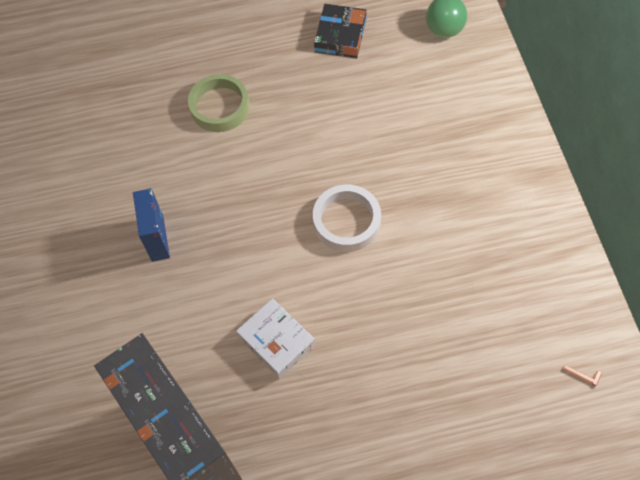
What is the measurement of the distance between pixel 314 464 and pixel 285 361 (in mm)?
136

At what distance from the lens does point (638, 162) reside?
1.45 meters

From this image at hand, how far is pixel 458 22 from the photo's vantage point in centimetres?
129.8

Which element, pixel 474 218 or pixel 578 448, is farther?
pixel 474 218

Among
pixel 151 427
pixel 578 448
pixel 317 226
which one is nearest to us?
pixel 151 427

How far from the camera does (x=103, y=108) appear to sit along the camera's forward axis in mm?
1303

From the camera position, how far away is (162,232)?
3.788 feet

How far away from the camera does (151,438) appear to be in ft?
2.84

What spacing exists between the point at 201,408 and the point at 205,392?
0.072ft

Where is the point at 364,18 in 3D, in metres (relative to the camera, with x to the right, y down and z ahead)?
(0.072, -0.359, 1.335)

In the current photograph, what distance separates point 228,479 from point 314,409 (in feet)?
0.56

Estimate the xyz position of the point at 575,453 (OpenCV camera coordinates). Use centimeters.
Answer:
(32.5, 27.1, 104.6)

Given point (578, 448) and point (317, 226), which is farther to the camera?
point (317, 226)

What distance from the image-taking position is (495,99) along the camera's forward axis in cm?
129.0

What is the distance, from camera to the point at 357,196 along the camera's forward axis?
1204mm

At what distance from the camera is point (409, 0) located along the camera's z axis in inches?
54.47

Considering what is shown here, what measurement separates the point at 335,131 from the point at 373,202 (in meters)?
0.15
